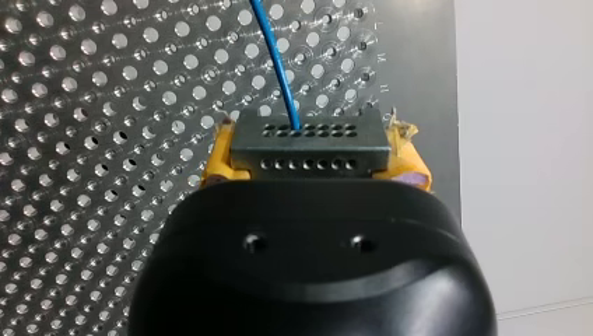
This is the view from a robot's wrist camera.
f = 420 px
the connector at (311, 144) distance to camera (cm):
13
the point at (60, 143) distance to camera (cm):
29
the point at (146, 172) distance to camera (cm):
30
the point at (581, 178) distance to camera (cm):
33
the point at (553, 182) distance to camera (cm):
33
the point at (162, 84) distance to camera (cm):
28
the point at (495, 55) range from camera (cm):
28
